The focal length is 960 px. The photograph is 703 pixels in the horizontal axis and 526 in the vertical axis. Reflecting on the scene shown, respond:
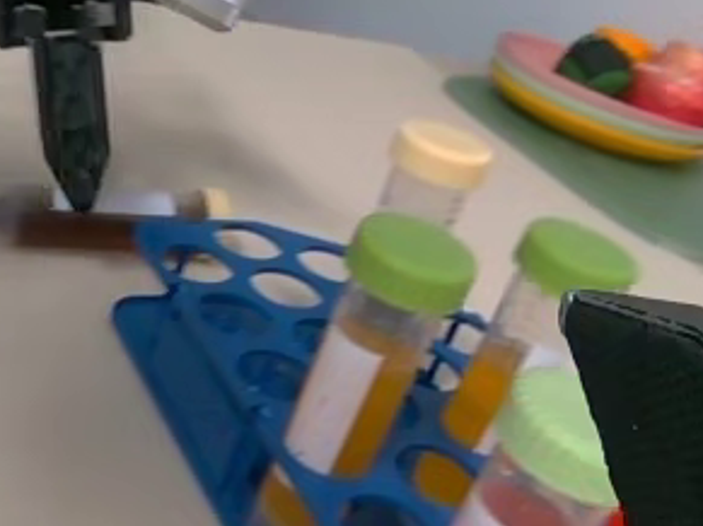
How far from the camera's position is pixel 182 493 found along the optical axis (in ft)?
1.050

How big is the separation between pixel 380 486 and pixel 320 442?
0.024m

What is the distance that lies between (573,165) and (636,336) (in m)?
0.706

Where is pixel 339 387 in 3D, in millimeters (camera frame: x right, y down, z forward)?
(-3, 34, 261)

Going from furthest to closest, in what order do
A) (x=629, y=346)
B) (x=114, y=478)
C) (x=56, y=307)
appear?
(x=56, y=307), (x=114, y=478), (x=629, y=346)

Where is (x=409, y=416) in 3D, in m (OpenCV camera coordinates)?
(0.019, 0.051, 0.323)

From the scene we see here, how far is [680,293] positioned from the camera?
623 mm

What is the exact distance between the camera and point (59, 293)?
1.289 feet

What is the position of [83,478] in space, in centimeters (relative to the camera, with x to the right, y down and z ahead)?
(-8.9, 7.3, 30.9)

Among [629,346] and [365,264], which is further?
[365,264]

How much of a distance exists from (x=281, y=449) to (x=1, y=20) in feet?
0.772

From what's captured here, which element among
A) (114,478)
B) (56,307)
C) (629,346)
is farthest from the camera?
(56,307)

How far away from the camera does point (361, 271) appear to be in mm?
252

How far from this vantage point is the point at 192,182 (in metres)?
0.528

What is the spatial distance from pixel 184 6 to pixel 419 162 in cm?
15.0

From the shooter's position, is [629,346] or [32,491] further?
[32,491]

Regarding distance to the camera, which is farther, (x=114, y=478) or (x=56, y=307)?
(x=56, y=307)

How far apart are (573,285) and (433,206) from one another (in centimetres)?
6.5

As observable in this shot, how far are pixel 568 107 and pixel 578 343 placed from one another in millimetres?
714

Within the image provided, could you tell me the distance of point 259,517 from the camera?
0.970 feet

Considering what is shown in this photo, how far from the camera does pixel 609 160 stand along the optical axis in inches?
32.32

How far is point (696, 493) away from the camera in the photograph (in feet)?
0.276

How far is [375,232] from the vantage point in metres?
0.257
